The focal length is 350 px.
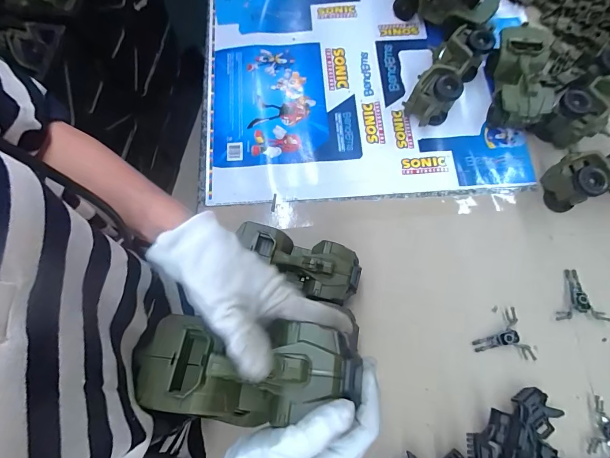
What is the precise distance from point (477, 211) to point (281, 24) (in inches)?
20.42

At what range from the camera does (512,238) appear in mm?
559

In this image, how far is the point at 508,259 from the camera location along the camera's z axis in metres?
0.56

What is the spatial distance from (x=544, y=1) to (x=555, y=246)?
0.49 meters

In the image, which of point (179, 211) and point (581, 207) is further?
point (581, 207)

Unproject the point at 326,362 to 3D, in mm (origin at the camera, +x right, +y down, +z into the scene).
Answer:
(17, 107, 279)

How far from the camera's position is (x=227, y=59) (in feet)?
2.17

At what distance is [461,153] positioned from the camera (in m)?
0.61

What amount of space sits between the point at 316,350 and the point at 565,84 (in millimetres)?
678

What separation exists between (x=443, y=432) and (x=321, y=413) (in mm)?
425

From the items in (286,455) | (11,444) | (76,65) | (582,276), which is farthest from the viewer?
(76,65)

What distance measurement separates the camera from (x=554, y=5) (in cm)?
67.3

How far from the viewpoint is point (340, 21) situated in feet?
2.26

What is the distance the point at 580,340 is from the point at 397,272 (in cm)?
27.6

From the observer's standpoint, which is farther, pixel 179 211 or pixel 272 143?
pixel 272 143

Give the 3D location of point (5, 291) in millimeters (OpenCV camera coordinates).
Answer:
(-147, 31, 170)

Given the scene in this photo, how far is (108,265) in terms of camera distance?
25.2 cm

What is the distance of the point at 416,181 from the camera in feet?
1.93

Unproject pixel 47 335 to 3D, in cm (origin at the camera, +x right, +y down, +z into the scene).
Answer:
(-14.1, 5.9, 19.1)

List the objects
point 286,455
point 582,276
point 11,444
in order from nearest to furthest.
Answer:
point 11,444, point 286,455, point 582,276

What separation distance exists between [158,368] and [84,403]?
0.273ft

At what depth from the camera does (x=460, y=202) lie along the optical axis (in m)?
0.57
